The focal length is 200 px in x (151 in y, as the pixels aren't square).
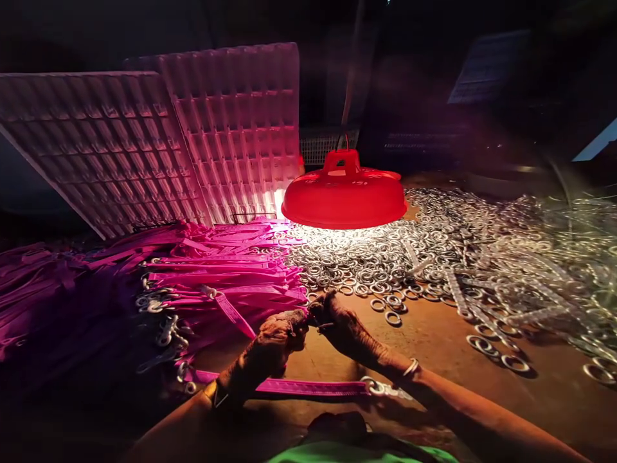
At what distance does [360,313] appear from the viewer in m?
0.435

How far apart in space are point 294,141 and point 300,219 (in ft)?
0.998

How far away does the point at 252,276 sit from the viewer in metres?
0.411

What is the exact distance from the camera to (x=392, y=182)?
1.409 feet

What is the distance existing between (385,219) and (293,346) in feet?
1.033

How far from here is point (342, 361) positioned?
1.186 ft

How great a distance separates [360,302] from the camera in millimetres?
459

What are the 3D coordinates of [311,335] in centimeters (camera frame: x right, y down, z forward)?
(0.3, 27.0, 40.0)

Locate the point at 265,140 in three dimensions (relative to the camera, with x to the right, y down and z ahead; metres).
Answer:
(-0.111, -0.310, 0.496)

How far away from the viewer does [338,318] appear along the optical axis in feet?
0.969

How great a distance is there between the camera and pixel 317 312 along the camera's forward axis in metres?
0.315

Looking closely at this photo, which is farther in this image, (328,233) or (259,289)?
(328,233)

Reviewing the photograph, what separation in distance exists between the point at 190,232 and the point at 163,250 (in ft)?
0.355

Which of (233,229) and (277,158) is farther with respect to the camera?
(233,229)

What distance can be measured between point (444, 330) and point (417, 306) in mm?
61

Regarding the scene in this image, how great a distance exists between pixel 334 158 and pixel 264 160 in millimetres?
220

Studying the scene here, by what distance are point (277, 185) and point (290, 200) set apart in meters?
0.188

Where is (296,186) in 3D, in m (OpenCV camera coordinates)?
(-0.028, -0.128, 0.432)

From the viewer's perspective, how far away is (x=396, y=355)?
0.283 m

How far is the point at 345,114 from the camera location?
0.360 m

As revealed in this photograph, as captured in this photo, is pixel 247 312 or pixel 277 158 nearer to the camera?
pixel 247 312
